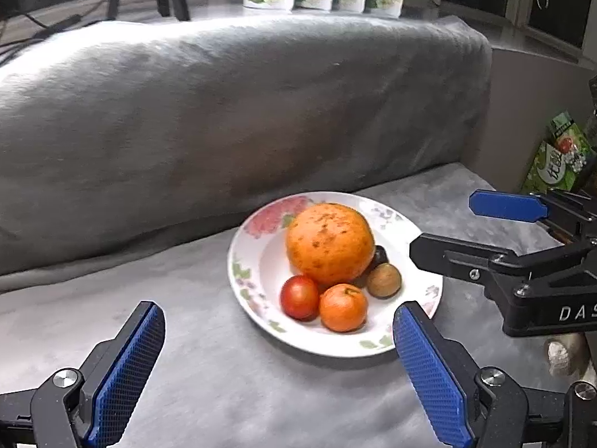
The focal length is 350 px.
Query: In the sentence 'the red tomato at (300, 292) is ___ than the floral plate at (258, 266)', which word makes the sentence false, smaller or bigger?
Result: bigger
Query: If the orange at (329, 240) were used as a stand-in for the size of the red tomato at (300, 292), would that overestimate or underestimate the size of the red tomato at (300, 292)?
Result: overestimate
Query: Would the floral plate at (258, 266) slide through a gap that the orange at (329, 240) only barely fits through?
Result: no
